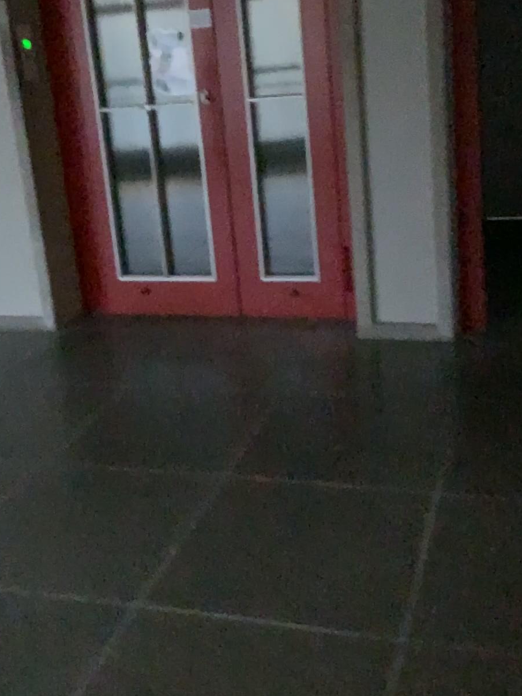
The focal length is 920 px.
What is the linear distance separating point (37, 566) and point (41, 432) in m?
0.93

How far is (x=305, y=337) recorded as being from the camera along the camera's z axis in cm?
426

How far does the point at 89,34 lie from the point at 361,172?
1574 millimetres

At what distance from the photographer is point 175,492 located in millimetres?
2959

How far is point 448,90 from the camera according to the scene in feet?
12.2

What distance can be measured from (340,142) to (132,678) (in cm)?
265

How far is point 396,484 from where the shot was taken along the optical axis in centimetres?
290

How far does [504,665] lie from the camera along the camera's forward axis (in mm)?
2104

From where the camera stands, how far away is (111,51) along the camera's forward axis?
4.38 m

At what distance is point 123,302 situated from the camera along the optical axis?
15.4ft

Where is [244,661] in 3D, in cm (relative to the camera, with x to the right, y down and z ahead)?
(-4, 71, 218)

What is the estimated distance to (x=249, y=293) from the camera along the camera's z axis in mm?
4501

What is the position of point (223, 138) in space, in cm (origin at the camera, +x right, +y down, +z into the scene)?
(-18, -99, 428)

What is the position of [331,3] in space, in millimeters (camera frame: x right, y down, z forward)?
(310, -1495, 3902)

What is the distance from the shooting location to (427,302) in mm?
4042

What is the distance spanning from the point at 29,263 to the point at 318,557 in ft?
8.63

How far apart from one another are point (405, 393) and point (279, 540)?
3.59 feet
